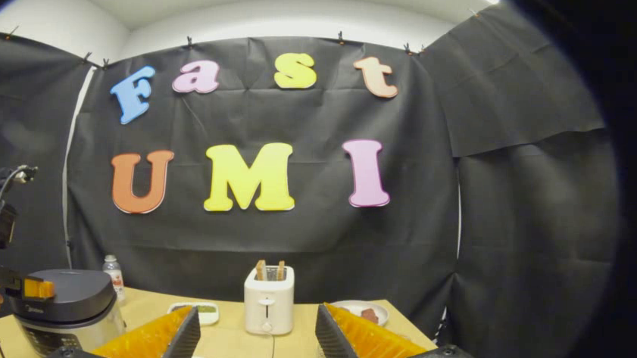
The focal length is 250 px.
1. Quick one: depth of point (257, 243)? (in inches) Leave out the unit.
33.9
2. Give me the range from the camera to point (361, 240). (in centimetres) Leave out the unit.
90.5
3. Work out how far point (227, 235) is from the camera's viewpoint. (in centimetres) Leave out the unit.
85.1
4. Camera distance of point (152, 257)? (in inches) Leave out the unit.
29.7
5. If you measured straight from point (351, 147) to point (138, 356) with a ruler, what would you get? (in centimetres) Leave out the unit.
98.4
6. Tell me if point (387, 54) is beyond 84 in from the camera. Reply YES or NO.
NO
